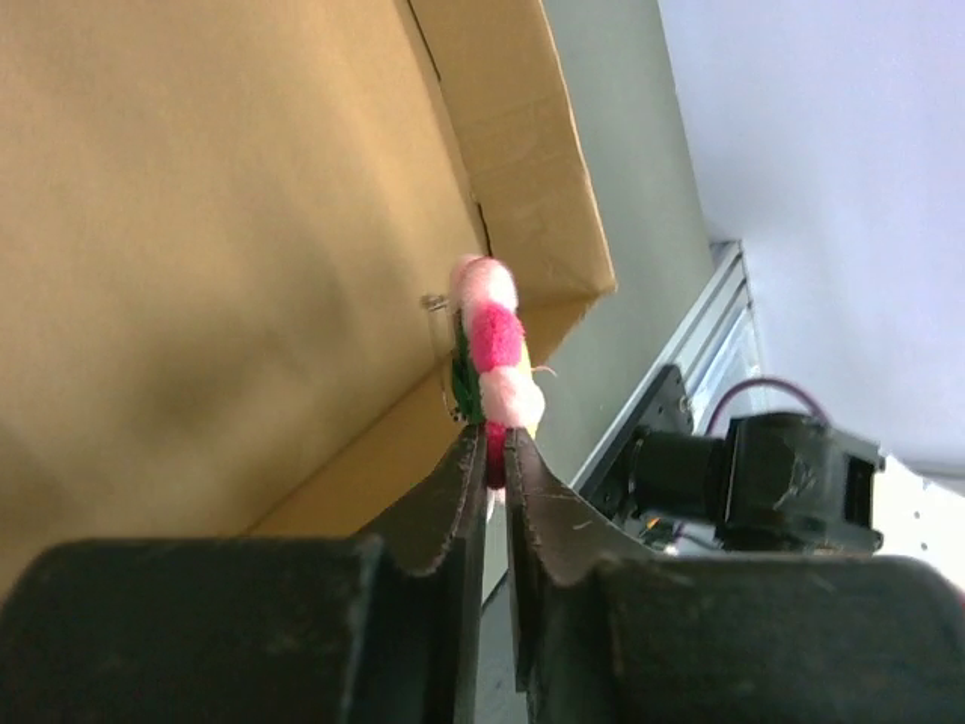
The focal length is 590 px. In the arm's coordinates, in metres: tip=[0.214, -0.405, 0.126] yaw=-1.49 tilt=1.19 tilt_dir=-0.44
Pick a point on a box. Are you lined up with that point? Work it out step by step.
Box: at (246, 181)
Where the gripper would land if lowered vertically: (266, 426)
Offset right in the image ≈ -0.013 m
Offset up in the image ≈ 0.089 m
Image right, in the arm's axes = (cos(yaw), sin(yaw)) = (cos(-1.49), sin(-1.49)) = (0.081, -0.997)
Image up, in the arm's axes = (-sin(yaw), cos(yaw)) = (0.997, 0.081)
Move = offset right × image right + offset up × image up = -0.013 × (0.081, -0.997) + 0.089 × (0.997, 0.081) = (0.088, 0.020) m
Target = tip + move = (0.214, -0.405) + (0.088, 0.020) = (0.302, -0.385) m
Distance to move = √(0.088² + 0.020²) = 0.090 m
Lined up (within 0.02 m)? 0.090 ≥ 0.02, so no
